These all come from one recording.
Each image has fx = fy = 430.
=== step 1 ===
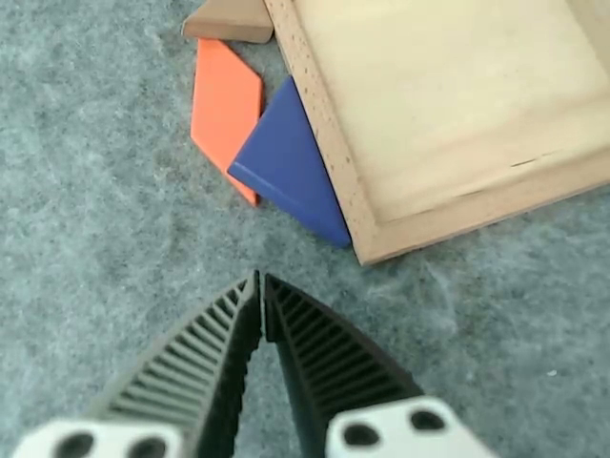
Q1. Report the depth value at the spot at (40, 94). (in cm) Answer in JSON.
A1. {"value_cm": 15.4}

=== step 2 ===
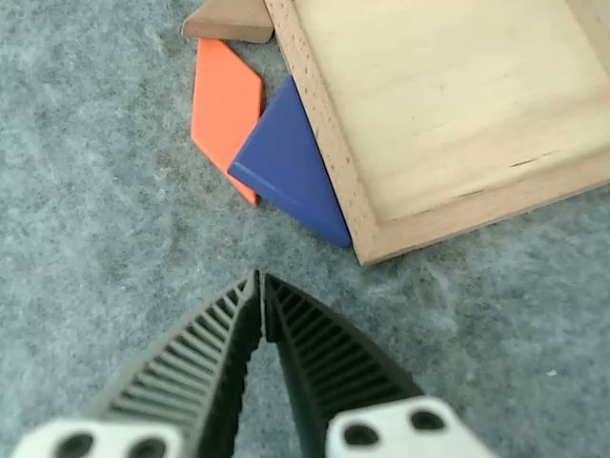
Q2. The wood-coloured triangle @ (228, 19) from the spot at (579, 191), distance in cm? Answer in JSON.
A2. {"value_cm": 12.7}

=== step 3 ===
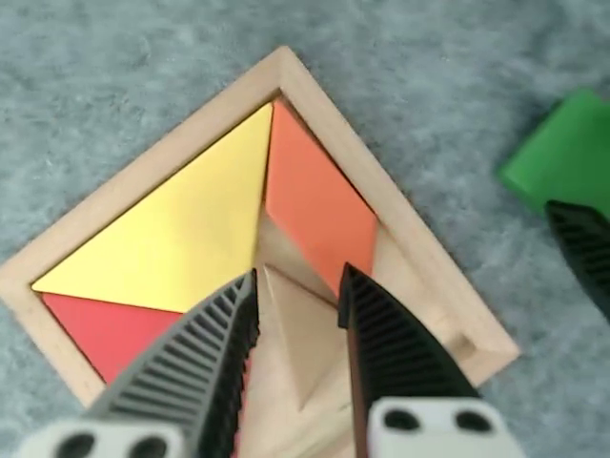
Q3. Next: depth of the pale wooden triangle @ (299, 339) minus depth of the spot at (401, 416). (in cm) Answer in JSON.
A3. {"value_cm": 5.8}

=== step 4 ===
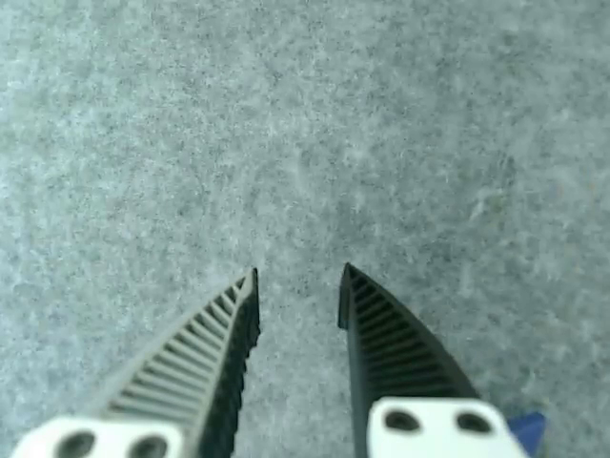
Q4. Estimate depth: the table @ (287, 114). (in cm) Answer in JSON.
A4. {"value_cm": 17.0}

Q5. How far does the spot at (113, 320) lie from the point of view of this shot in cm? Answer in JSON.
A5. {"value_cm": 16.4}

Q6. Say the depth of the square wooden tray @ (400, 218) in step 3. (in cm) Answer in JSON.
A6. {"value_cm": 13.0}

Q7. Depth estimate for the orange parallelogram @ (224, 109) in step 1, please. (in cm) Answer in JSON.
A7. {"value_cm": 14.9}

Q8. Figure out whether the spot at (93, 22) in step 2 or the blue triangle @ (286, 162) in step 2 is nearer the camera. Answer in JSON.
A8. {"value": "blue triangle @ (286, 162) in step 2"}

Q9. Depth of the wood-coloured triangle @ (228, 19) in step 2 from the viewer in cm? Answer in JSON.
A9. {"value_cm": 15.2}

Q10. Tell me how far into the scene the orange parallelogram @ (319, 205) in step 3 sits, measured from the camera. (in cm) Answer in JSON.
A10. {"value_cm": 12.8}

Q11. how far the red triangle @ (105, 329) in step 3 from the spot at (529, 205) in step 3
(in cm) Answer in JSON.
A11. {"value_cm": 13.3}

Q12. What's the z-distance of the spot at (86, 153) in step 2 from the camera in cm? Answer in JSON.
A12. {"value_cm": 14.8}

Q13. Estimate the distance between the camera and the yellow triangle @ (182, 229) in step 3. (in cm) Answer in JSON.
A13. {"value_cm": 12.7}

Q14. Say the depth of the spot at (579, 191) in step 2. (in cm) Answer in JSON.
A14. {"value_cm": 13.3}

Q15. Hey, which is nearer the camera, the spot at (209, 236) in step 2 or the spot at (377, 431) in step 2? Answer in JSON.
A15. {"value": "spot at (377, 431) in step 2"}

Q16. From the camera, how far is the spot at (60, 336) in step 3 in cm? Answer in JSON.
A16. {"value_cm": 13.1}

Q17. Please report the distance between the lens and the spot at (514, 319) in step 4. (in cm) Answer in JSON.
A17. {"value_cm": 16.5}

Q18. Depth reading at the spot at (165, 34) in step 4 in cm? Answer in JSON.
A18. {"value_cm": 17.1}

